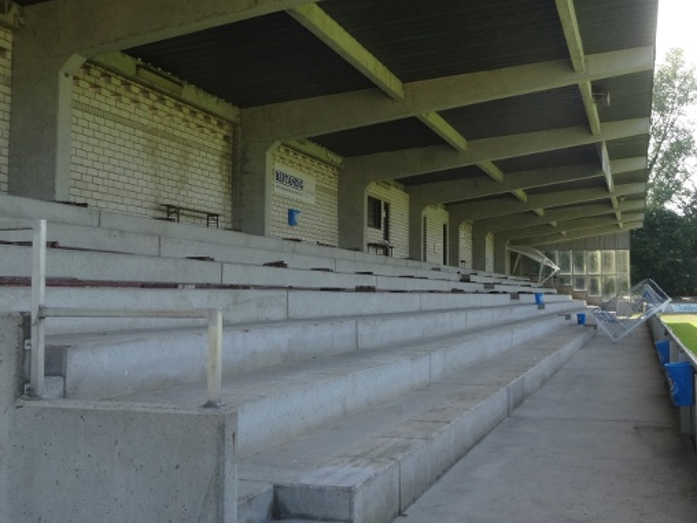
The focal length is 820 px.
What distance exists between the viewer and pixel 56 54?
10053 mm

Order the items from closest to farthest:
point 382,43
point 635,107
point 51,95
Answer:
point 51,95 < point 382,43 < point 635,107

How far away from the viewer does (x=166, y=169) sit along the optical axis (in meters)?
13.1

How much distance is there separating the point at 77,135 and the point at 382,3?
4.53 metres

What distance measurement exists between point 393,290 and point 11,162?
6601mm

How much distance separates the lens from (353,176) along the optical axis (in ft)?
68.3

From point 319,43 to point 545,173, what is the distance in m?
15.2

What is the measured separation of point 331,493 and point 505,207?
28.9 metres

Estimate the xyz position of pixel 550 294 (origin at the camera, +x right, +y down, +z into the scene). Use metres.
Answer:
(8.94, 1.44, 36.17)

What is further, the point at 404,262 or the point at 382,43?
the point at 404,262

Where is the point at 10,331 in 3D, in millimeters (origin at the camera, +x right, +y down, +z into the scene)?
(-1384, 285, 3407)

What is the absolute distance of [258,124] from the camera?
1551 cm

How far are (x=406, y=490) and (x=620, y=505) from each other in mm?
1384

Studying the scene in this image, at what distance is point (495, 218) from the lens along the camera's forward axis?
3689 centimetres

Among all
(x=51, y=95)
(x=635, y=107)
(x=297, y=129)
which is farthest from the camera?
(x=635, y=107)

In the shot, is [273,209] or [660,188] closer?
[273,209]

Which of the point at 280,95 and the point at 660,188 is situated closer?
the point at 280,95

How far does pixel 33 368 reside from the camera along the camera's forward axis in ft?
11.2

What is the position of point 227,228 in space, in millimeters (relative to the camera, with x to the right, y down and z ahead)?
(-2221, -609, 15107)

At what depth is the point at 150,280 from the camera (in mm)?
6879

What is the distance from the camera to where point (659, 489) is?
555 centimetres

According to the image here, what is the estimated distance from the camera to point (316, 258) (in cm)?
1411

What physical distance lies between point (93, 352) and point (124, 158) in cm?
854
